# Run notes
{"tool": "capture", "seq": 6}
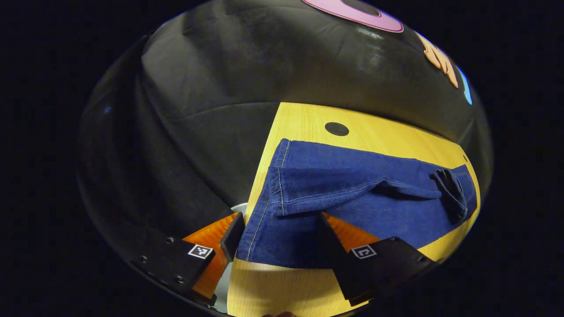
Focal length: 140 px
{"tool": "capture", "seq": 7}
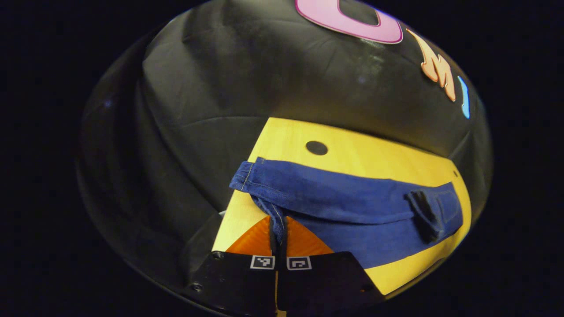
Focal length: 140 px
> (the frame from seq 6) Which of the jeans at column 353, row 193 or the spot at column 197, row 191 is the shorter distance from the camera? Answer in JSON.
{"estimate": "jeans at column 353, row 193"}
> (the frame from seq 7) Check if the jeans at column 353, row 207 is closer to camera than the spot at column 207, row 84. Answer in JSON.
{"estimate": true}
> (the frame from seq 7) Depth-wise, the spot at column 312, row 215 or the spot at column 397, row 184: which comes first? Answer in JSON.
{"estimate": "spot at column 312, row 215"}
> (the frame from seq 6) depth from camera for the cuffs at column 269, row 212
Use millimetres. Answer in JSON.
{"estimate_mm": 148}
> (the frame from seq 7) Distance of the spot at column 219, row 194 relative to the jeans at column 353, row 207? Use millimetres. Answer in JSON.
{"estimate_mm": 615}
